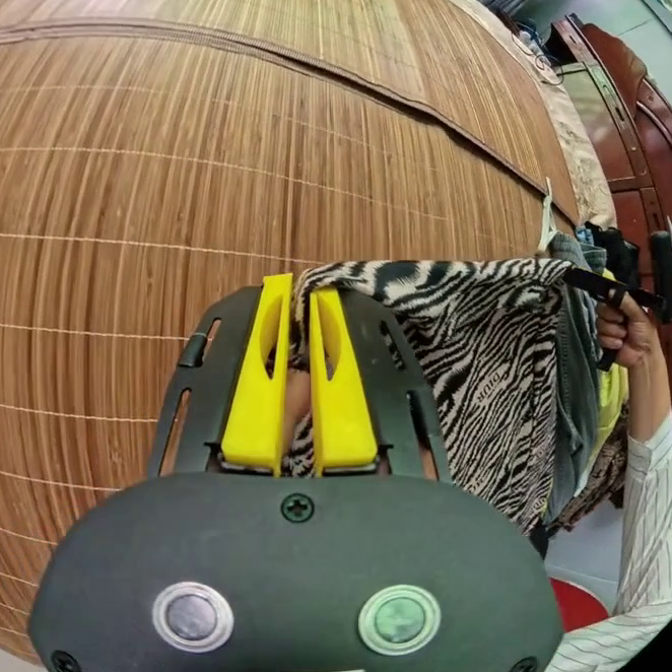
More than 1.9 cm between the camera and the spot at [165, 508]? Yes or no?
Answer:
yes
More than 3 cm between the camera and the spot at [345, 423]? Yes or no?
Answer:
yes
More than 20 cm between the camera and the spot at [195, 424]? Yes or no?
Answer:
no
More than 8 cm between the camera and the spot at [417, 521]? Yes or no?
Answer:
no
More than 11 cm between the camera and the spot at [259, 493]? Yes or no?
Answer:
no
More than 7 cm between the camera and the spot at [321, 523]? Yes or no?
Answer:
no
